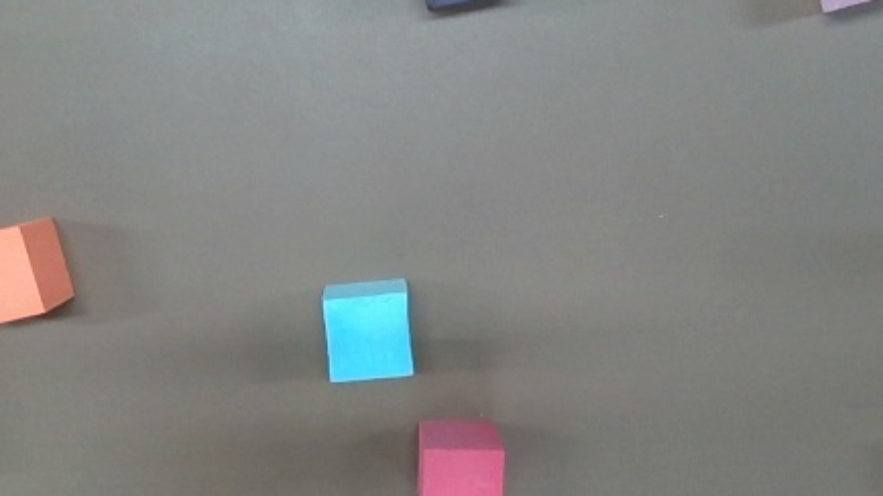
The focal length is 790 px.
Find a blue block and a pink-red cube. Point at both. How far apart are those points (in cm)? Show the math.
Blue block: pixel (365, 316), depth: about 54.2 cm
Pink-red cube: pixel (460, 452), depth: about 56.3 cm
Offset across the image: about 11.9 cm
Depth offset = 56.3 - 54.2 = 2.1 cm
Distance = sqrt(offset across the image^2 + depth offset^2) = sqrt(11.9^2 + 2.1^2) = 12.1 cm
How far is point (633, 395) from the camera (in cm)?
62.0
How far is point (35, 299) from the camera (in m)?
0.546
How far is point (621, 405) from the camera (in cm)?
62.2
